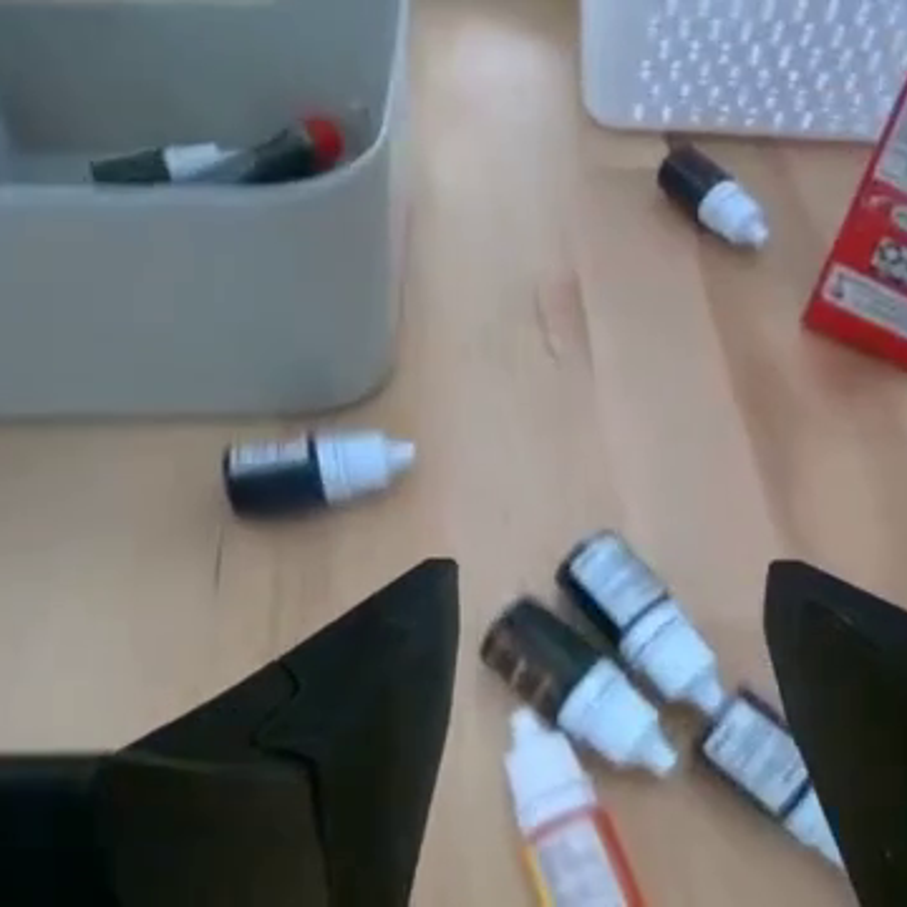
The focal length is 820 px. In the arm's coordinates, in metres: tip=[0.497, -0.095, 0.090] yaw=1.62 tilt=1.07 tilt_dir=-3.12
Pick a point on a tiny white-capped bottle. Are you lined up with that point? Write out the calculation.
Tiny white-capped bottle: pixel (578, 865)
Going straight down, the gripper lands at: (578, 789)
Offset right in the picture ≈ -0.001 m
Offset up in the picture ≈ -0.014 m
Picture right, in the arm's axes = (cos(yaw), sin(yaw)) = (cos(1.62), sin(1.62)) = (-0.049, 0.999)
Picture up, in the arm's axes = (-sin(yaw), cos(yaw)) = (-0.999, -0.049)
Move = offset right × picture right + offset up × picture up = -0.001 × (-0.049, 0.999) + (-0.014) × (-0.999, -0.049) = (0.014, 0.000) m
Goal = tip + move = (0.497, -0.095) + (0.014, 0.000) = (0.511, -0.095) m
Length of the move = √(0.014² + 0.000²) = 0.014 m
Lined up (within 0.02 m)? 0.014 < 0.02, so yes
